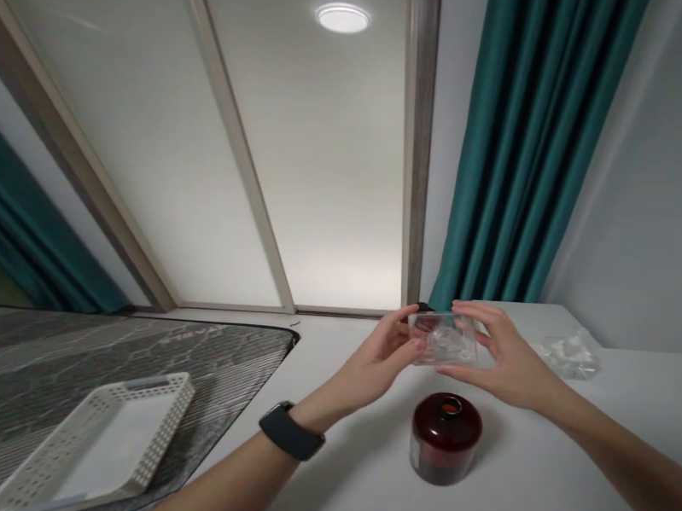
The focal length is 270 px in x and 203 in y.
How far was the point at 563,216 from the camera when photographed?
88.9 centimetres

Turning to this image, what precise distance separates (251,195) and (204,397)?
1.223 meters

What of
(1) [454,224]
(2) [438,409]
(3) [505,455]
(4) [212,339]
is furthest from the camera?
(1) [454,224]

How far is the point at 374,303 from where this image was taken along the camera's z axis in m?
1.775

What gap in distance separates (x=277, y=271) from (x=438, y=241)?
43.07 inches

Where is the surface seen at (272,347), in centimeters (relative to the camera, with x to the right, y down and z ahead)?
(-20.1, 37.5, 85.5)

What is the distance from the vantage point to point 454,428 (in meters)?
0.234

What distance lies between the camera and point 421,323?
31.0 cm

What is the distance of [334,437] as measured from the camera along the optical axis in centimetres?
34.1

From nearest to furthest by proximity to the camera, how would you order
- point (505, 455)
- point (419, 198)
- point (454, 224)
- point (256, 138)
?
point (505, 455)
point (454, 224)
point (419, 198)
point (256, 138)

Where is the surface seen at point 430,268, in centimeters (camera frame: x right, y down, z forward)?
(44.2, 8.4, 126.8)

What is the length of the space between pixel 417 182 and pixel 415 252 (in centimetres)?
41.7

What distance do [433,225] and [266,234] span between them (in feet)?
3.208

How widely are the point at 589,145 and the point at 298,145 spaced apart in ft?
3.720

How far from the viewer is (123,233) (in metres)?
1.890

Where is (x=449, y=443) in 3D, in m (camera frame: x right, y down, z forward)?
(0.106, 0.252, 0.233)

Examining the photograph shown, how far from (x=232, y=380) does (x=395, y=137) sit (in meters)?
1.298

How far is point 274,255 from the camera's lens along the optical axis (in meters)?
1.764

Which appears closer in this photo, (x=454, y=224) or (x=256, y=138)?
(x=454, y=224)

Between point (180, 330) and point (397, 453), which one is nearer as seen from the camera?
point (397, 453)

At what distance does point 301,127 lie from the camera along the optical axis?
1.296m

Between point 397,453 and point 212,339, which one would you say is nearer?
point 397,453

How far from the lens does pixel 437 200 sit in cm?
108.9
